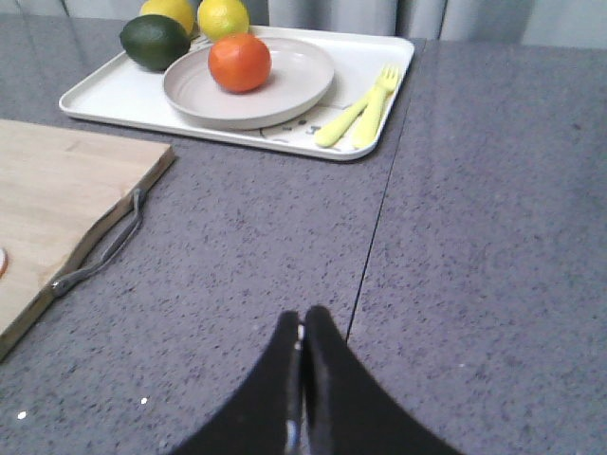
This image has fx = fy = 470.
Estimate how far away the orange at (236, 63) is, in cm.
54.0
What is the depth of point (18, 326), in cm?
31.8
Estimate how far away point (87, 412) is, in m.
0.28
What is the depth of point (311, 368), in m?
0.09
